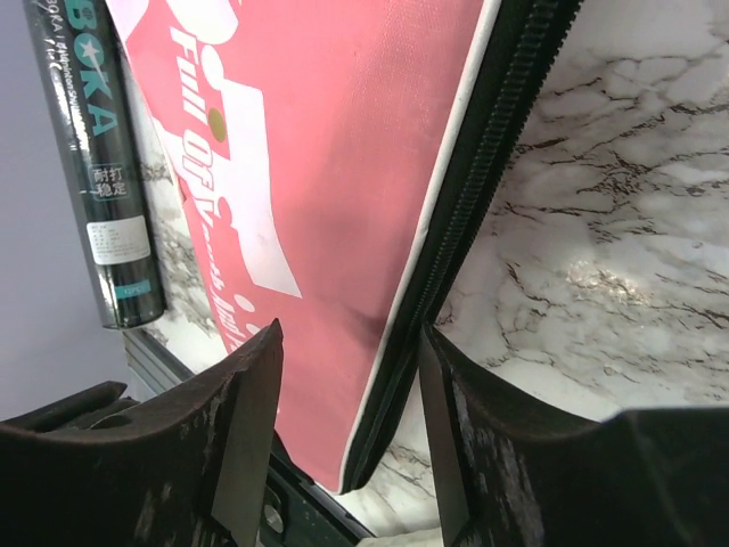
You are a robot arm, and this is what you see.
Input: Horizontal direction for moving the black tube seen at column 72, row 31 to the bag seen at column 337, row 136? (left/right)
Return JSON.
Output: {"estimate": "right"}
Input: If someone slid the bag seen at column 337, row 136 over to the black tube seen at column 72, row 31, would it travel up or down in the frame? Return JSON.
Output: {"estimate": "up"}
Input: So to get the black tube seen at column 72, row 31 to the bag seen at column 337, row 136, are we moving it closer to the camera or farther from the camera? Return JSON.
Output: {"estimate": "closer"}
